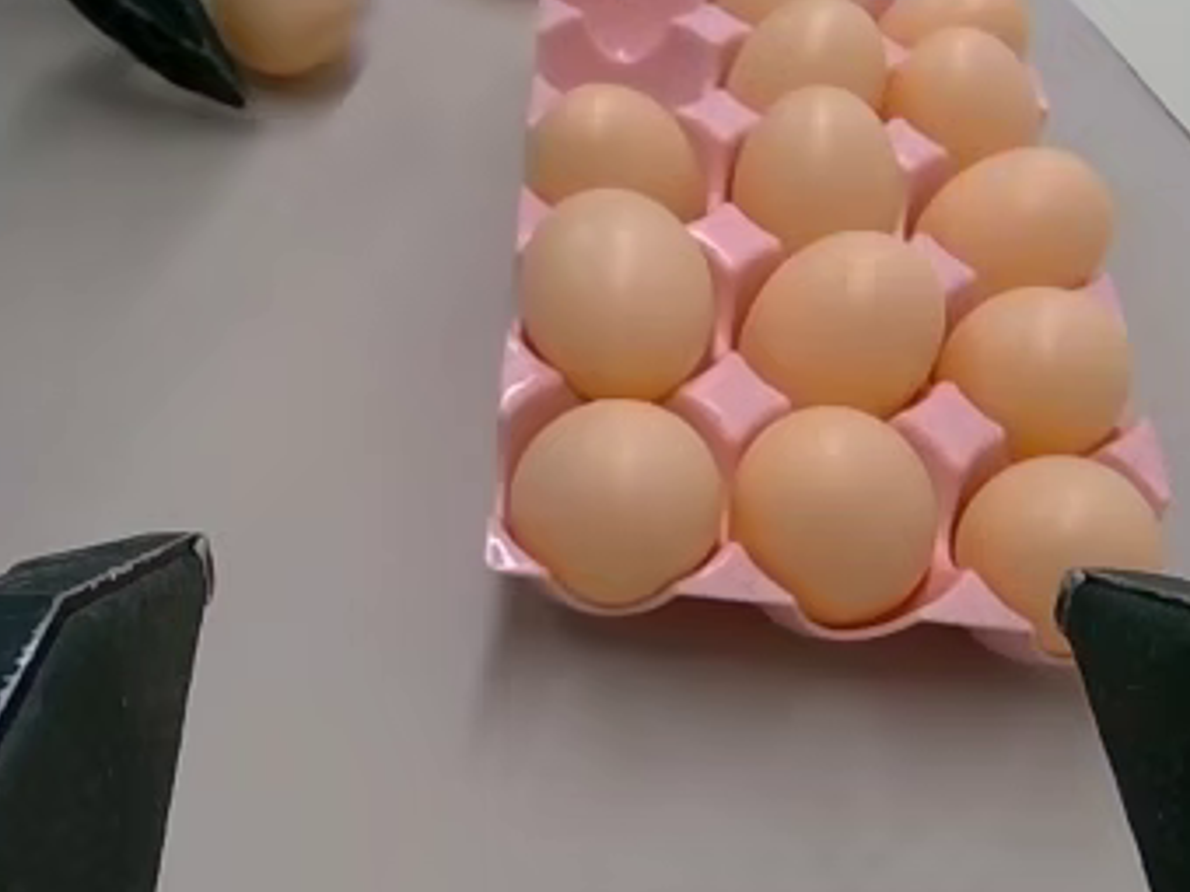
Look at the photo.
Question: Looking at the tan egg near x=834, y=508, how wide is it? (in mm) Just the number.
Answer: 41

